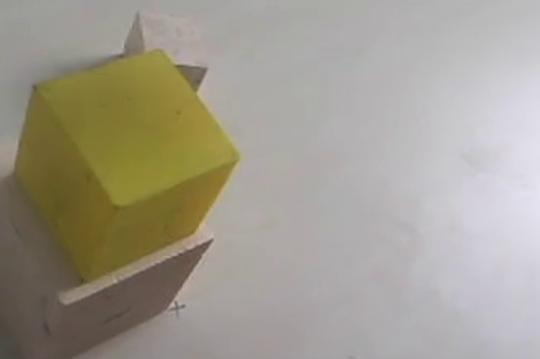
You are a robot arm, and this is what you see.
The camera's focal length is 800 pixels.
Imagine wiping the image blank with a sideways stroke beginning at the right border. Does the smaller wooden cube at (155,31) vanish ahead of the centre point? Answer: no
Of the two sideways gaps around the smaller wooden cube at (155,31), is the gap to the left border the smaller one? Answer: yes
If a radar at the camera scanned the scene, which of the smaller wooden cube at (155,31) or the yellow cube at (126,162) would give the shorter echo delay? Answer: the yellow cube
